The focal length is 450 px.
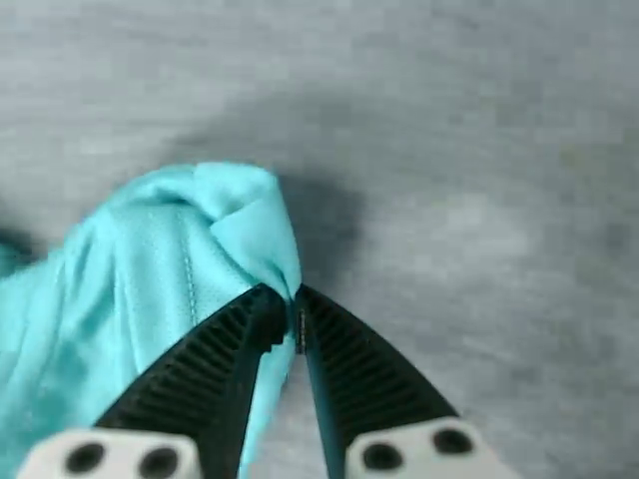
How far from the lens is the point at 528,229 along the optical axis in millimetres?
147

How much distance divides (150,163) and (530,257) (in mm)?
129

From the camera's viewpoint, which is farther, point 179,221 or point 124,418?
point 179,221

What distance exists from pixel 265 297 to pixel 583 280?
0.11 m

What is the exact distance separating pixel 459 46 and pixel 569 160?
4.8cm

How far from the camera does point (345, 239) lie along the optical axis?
0.504ft

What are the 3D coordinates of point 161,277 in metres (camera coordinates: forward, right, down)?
(0.141, -0.047, 0.014)

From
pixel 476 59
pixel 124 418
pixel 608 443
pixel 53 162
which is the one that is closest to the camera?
pixel 124 418

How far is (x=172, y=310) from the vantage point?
0.462ft

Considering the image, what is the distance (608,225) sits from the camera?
0.14 metres

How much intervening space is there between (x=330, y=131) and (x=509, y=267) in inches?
2.99

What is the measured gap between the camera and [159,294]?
5.55 inches

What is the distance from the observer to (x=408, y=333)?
169 millimetres

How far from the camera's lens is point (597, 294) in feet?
0.51

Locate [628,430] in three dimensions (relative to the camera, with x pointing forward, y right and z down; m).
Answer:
(0.185, 0.129, 0.081)

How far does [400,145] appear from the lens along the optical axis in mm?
138

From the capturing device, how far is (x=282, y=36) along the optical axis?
12.8 centimetres

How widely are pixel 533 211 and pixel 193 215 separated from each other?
0.11 m

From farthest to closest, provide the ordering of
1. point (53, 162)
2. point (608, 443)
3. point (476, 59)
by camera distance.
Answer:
point (608, 443) > point (53, 162) > point (476, 59)

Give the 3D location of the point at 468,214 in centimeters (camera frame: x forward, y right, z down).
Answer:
(14.6, 5.0, -0.6)

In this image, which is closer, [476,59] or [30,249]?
[476,59]

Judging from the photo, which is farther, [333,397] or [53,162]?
[53,162]

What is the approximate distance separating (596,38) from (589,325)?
0.318 ft
